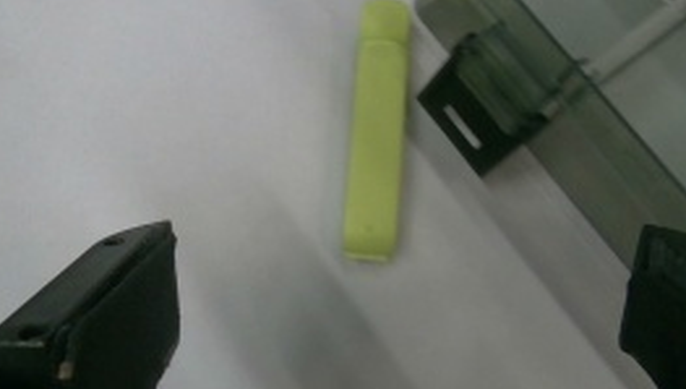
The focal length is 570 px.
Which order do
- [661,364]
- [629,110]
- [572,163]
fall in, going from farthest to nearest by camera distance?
[629,110], [572,163], [661,364]

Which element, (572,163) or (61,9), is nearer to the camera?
(572,163)

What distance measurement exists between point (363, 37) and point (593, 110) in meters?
0.061

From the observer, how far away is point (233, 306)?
143mm

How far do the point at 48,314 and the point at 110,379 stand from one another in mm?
12

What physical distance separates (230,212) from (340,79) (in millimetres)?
47

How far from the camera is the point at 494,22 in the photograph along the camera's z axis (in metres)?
0.122

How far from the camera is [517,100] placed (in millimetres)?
123

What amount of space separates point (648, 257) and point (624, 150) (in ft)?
0.111

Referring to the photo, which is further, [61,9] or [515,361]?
[61,9]

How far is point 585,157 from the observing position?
125 millimetres

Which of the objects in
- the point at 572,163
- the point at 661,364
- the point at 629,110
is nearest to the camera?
the point at 661,364

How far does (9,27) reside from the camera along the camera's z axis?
0.160 metres

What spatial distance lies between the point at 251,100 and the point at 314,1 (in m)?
0.034

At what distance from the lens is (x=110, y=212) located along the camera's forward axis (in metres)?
0.148

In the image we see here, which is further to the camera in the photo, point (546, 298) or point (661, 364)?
point (546, 298)

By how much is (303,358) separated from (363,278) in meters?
0.025

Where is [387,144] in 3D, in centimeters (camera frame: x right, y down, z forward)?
(1.1, -1.2, 14.1)

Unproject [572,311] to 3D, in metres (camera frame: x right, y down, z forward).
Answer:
(0.058, 0.030, 0.142)

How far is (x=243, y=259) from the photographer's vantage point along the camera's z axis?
14.5 centimetres

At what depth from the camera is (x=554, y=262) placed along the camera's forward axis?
0.145 m

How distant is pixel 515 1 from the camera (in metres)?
0.116

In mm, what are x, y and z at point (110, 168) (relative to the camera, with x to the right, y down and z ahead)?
(-62, -7, 151)
